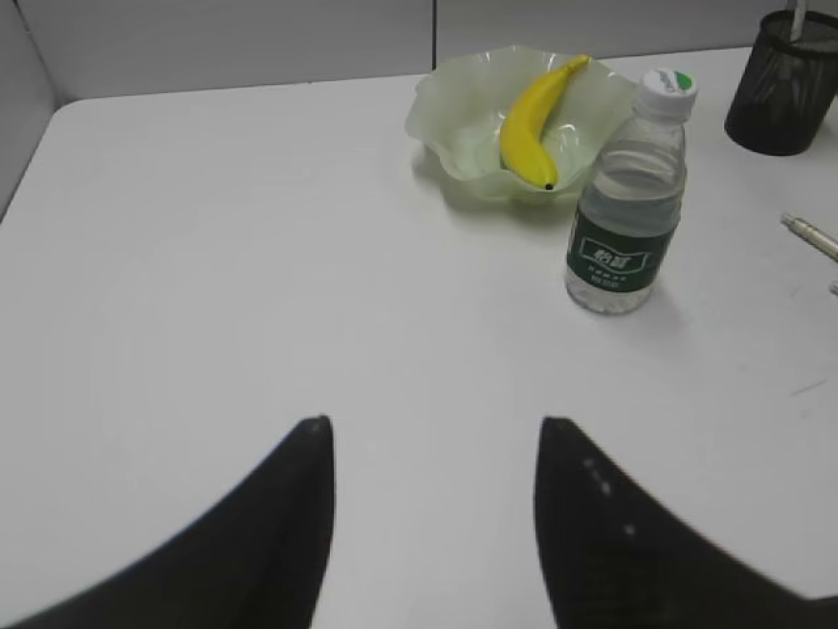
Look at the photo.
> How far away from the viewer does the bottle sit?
Around 0.399 metres
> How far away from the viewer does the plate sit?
Around 0.605 metres
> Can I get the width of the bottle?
Around 0.059 metres
